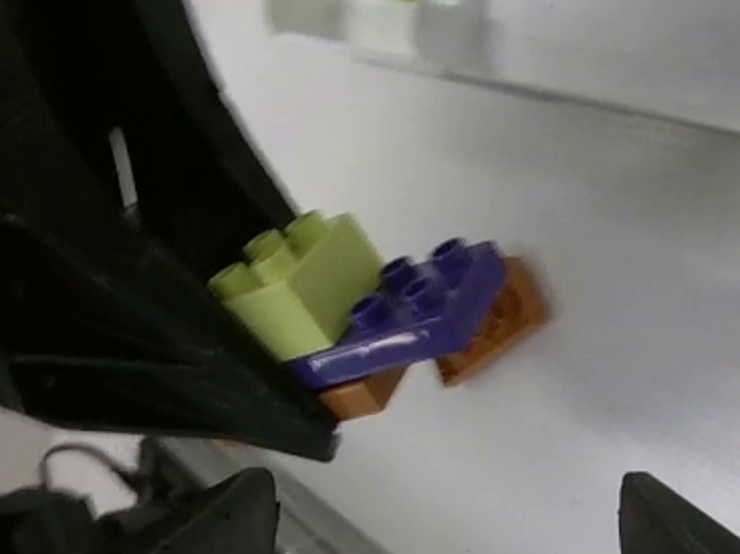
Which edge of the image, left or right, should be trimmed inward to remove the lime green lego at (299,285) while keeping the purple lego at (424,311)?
left
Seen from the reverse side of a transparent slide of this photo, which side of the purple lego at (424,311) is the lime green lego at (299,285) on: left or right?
right
